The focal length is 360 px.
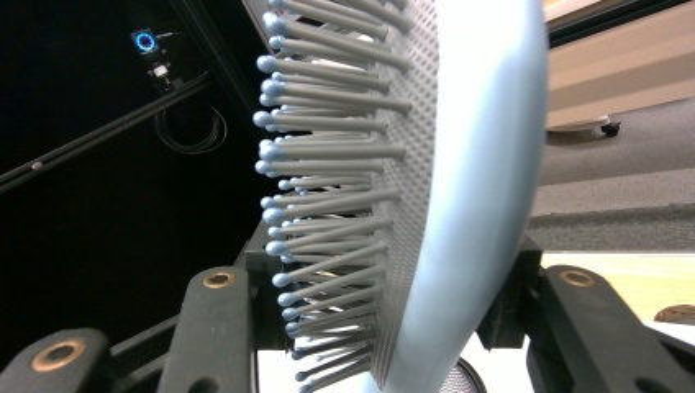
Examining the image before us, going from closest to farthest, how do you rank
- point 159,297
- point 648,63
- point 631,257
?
1. point 631,257
2. point 648,63
3. point 159,297

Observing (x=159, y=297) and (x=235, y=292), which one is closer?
(x=235, y=292)

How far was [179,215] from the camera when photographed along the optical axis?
1.298 metres

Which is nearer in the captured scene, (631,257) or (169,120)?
(631,257)

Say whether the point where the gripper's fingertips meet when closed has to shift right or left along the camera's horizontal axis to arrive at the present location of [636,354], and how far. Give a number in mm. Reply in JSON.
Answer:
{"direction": "right", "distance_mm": 34}

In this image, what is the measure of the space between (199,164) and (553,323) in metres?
1.449

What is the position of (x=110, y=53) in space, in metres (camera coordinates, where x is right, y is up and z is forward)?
(-0.763, 0.463, 1.143)

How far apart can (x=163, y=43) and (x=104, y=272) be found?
0.793m

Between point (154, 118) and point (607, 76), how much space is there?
148.8cm

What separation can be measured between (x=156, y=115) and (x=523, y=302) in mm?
1425

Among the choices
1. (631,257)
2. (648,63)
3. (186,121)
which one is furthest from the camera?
(186,121)

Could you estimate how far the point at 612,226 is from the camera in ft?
3.821

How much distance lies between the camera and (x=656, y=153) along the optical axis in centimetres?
133.3

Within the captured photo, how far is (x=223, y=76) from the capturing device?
1.325 m

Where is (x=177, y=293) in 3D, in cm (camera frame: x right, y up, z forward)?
(-60.2, -35.0, 126.5)

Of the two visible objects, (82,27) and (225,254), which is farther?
(225,254)

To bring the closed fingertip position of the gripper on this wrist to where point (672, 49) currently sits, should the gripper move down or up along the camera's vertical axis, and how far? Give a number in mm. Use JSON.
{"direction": "up", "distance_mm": 403}

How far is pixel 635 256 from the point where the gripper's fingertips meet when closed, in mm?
393

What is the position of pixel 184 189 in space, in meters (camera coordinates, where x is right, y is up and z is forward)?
(-0.603, 0.026, 1.322)

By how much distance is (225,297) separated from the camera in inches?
2.65

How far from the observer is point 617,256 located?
37.9 cm

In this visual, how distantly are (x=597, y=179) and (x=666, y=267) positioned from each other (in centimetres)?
123.3

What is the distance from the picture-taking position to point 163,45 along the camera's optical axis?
1.237 metres

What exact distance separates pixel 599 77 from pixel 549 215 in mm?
508

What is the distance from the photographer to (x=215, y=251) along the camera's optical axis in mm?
1383

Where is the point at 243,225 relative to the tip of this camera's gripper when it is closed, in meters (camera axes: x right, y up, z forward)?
(-0.437, -0.115, 1.368)

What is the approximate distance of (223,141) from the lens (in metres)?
1.437
